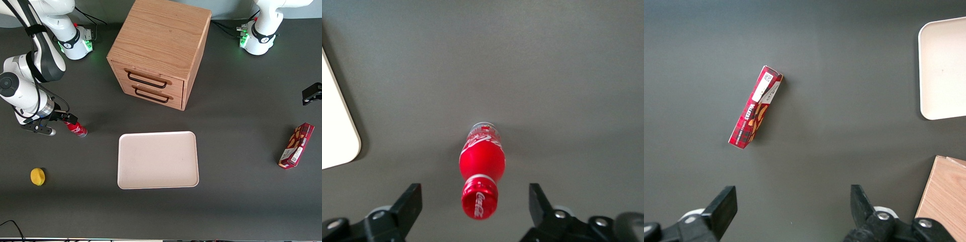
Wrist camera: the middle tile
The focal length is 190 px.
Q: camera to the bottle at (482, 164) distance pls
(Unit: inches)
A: roughly 7.1 inches
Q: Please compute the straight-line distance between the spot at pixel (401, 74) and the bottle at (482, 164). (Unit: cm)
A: roughly 20.4 centimetres
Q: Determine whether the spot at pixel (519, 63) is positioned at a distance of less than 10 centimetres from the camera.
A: no
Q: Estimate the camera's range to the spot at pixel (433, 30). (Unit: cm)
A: roughly 28.6 centimetres
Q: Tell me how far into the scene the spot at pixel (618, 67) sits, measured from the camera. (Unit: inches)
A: roughly 11.8 inches
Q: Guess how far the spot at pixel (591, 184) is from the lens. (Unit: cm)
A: roughly 33.2 centimetres
